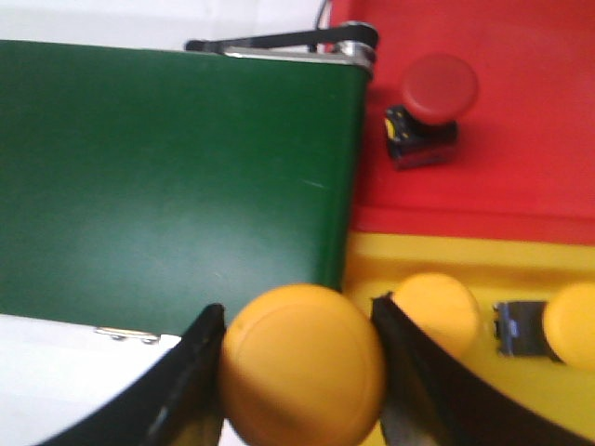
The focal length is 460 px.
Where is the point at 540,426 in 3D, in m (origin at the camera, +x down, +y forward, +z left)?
(0.029, 0.063, -0.033)

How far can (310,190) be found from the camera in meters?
0.223

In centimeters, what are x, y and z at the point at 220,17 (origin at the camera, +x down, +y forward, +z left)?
(-14.3, 33.8, 5.4)

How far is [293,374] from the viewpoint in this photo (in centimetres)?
9.6

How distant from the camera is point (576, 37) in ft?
1.028

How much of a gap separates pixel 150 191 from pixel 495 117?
22.2 centimetres

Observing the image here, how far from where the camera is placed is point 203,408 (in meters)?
0.085

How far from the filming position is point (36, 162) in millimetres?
238

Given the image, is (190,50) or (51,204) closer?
(51,204)

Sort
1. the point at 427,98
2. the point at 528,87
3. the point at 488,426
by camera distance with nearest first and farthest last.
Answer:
the point at 488,426
the point at 427,98
the point at 528,87

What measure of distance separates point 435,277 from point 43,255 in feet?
0.607

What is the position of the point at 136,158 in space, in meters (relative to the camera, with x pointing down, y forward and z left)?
(-0.028, 0.235, 0.081)

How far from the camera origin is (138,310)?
21.3 centimetres

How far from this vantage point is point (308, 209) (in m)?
0.220

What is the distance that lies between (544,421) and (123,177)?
0.697 ft

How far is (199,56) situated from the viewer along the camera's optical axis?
24.8 centimetres

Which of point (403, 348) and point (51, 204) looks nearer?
point (403, 348)

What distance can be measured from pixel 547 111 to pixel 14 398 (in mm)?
376

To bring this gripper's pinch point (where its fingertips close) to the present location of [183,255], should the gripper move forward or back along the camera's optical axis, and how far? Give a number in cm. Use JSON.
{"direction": "forward", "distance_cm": 10.2}

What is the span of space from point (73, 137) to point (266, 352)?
0.630 feet

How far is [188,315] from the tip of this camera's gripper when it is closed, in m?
0.109

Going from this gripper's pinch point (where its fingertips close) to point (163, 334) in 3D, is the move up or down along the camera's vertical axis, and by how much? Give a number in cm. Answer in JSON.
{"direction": "down", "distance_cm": 2.3}

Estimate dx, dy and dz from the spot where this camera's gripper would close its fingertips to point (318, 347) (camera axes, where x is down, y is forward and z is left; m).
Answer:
(-0.003, -0.018, -0.002)

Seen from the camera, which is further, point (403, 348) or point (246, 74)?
point (246, 74)

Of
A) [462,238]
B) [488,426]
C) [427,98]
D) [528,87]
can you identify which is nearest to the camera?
[488,426]

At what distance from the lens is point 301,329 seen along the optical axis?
0.328 feet

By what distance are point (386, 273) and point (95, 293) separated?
0.153m
